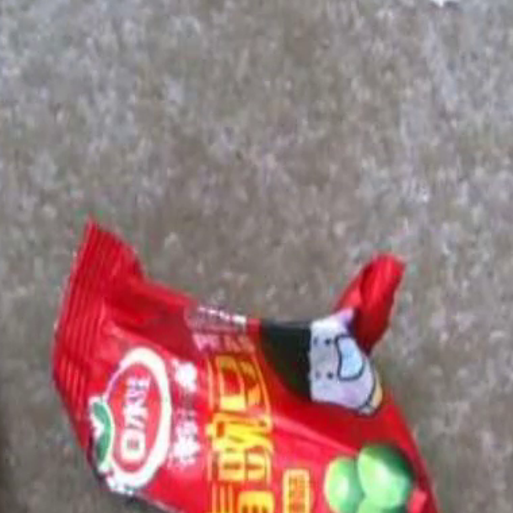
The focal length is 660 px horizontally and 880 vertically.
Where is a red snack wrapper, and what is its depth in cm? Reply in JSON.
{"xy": [249, 438], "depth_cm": 11.3}
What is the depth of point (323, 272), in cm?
14.4
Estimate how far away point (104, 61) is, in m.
0.160
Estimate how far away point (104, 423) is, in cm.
11.7
